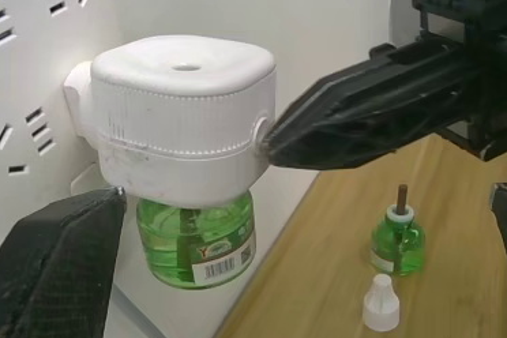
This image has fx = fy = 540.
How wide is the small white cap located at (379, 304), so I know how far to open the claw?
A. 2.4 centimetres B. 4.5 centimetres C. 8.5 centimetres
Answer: A.
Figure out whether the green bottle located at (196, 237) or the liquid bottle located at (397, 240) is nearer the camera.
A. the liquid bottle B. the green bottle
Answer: B.
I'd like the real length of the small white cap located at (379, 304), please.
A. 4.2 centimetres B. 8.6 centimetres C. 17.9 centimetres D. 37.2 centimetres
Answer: A.
